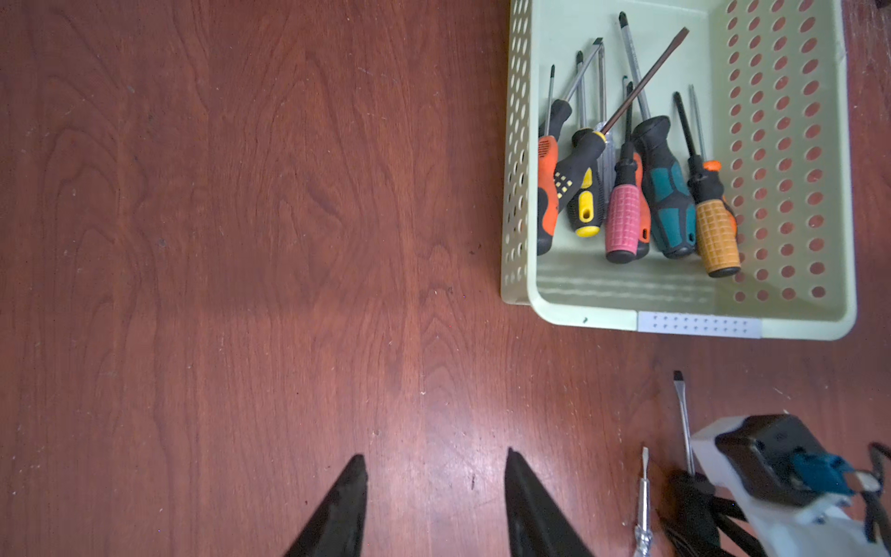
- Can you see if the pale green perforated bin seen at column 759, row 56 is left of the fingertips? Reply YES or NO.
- NO.
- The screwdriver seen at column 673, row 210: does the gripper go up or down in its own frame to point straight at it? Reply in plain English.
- To aim directly at the screwdriver seen at column 673, row 210, the end effector must shift, in its own frame, up.
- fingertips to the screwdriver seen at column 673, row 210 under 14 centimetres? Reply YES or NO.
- NO.
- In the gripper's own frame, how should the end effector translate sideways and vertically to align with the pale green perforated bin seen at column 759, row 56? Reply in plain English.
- To line the gripper up with the pale green perforated bin seen at column 759, row 56 in its own frame, it should move 26.2 centimetres to the right and 12.8 centimetres up.
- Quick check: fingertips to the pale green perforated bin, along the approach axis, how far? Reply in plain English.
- The fingertips would draw level with the pale green perforated bin after a forward move of 24.4 centimetres.
